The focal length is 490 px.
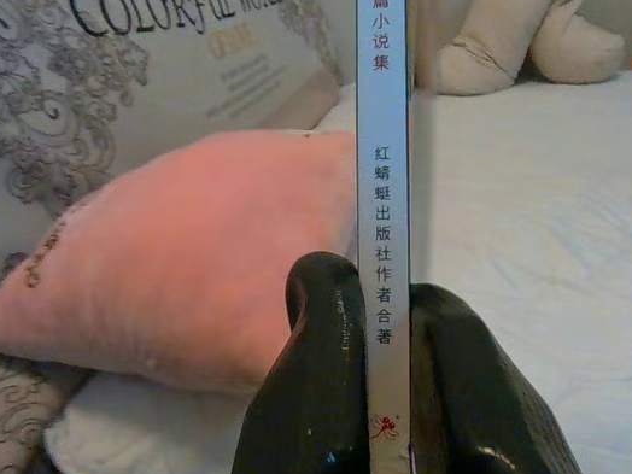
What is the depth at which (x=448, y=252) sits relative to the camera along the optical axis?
546 millimetres

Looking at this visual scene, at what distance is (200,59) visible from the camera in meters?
0.78

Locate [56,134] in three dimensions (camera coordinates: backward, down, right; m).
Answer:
(-0.503, -0.102, -0.258)

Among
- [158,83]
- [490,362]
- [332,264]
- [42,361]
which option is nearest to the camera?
[490,362]

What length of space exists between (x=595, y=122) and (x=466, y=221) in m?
0.46

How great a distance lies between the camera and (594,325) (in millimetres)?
409

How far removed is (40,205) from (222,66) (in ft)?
1.47

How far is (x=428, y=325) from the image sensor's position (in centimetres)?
7.8

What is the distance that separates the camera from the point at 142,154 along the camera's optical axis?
61.6 cm

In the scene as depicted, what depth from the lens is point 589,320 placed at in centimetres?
41.4

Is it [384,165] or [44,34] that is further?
[44,34]

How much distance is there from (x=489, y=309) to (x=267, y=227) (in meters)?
0.22

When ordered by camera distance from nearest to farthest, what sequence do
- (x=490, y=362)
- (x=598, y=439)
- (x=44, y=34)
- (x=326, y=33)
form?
1. (x=490, y=362)
2. (x=598, y=439)
3. (x=44, y=34)
4. (x=326, y=33)

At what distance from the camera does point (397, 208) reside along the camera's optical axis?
8.5cm

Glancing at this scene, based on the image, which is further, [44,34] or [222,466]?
[44,34]

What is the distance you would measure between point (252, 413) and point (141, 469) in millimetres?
361

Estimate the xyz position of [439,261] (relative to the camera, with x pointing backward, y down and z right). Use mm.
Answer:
(-532, 27, 136)

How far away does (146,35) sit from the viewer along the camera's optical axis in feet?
2.17

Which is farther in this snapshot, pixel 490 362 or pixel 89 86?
pixel 89 86

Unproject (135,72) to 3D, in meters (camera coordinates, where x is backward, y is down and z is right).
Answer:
(-0.631, -0.205, -0.225)

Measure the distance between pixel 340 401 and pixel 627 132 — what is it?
0.94 metres

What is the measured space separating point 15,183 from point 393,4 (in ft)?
1.52

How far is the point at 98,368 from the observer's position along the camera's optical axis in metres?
0.37
